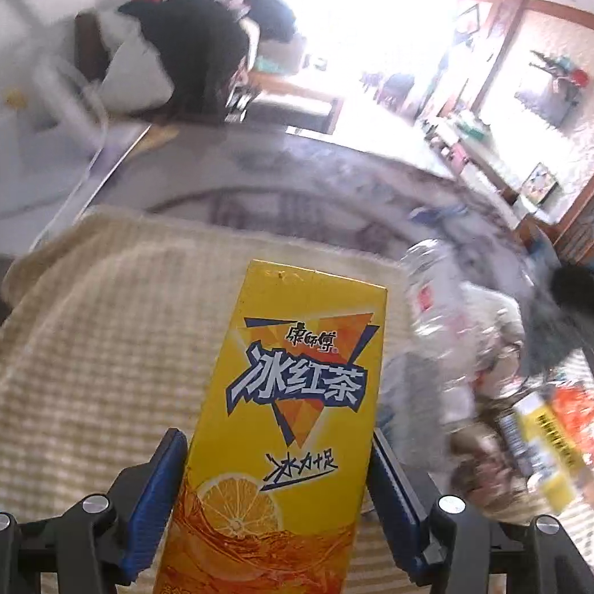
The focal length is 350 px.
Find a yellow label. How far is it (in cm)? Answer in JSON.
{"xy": [259, 540], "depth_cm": 9.0}
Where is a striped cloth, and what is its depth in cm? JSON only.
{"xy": [103, 354], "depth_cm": 23.0}
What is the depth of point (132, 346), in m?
0.240
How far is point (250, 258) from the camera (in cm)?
31.7
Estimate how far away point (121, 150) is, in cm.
37.8
